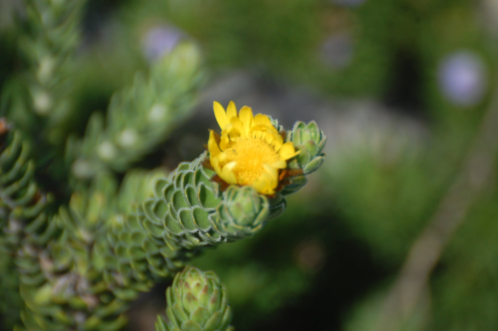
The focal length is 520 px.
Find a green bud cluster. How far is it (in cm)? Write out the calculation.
Location: (306, 154)
Edges: (295, 191), (312, 121)
Size in pixels = √((312 - 295)² + (191 - 121)²) = 72 px
True size ≈ 1.4 cm
Distance = focal length · true size / size in pixels = 520 · 1.4 / 72 = 10.1 cm
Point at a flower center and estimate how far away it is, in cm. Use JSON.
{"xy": [250, 158], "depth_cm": 10.1}
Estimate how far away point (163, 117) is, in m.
0.152
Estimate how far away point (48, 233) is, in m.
0.126
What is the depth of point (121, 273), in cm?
12.1
